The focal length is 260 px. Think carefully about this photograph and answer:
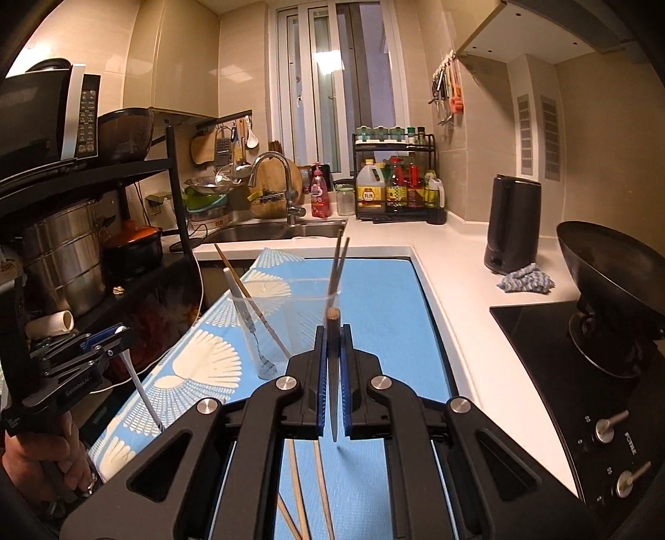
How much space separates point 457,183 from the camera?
2.844ft

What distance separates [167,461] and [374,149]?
1.252m

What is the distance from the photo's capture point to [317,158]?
4.443 feet

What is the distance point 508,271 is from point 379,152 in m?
0.900

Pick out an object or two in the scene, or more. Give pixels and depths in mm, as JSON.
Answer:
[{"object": "loose chopsticks", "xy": [322, 490], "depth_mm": 204}]

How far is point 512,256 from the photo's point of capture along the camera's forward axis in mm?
508

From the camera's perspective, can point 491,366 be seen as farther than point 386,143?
No

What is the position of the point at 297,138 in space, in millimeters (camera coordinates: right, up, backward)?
(-203, 778, -1339)

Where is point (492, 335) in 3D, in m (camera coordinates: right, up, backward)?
(0.262, -0.104, -0.347)

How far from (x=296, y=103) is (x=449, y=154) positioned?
3.038 ft

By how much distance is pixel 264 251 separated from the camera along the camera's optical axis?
819 mm

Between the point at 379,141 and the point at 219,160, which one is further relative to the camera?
the point at 219,160

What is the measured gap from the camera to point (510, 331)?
1.126 feet

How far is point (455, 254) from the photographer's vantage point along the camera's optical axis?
2.292 ft

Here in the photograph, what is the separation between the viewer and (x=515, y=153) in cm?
68.6

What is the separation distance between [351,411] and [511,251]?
0.617 meters

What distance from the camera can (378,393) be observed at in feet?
0.238

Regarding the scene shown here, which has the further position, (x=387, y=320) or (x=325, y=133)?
(x=325, y=133)
